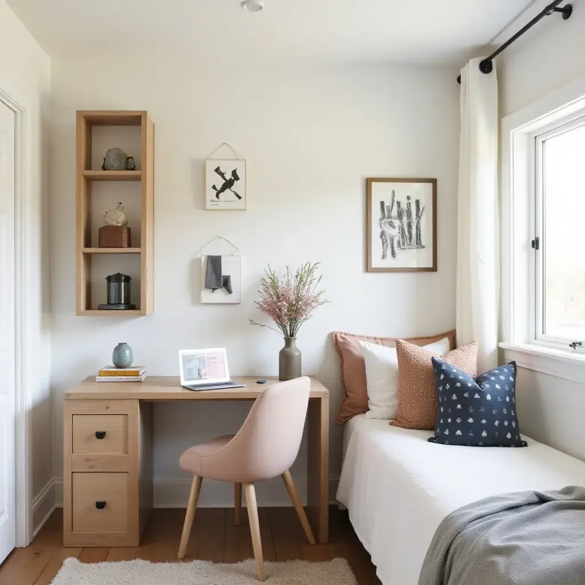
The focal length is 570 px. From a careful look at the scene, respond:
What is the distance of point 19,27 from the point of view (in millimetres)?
2771

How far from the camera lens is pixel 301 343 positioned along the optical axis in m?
3.31

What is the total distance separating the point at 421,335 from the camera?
133 inches

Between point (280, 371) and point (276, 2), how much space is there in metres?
1.82

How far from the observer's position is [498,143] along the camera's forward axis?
3.10 meters

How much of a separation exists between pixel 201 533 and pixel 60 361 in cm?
125

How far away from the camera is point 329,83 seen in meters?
3.33

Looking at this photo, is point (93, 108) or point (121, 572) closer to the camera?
point (121, 572)

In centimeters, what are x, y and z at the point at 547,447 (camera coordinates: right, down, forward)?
(111, 67, 248)

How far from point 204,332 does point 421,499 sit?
5.68 feet

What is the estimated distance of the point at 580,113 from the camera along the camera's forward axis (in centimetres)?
257

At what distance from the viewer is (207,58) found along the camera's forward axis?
3.21 metres

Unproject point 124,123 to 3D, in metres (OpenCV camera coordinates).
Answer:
(-0.95, -0.95, 3.21)

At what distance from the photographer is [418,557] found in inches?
71.6

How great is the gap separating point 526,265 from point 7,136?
2673 millimetres

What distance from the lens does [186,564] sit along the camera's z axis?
2.58 m

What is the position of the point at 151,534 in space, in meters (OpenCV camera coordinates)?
(-0.72, 1.24, 2.91)

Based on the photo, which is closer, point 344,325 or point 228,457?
point 228,457

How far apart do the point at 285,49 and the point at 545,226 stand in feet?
5.46

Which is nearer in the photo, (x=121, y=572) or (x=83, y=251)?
(x=121, y=572)

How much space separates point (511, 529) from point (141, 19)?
2.67 m
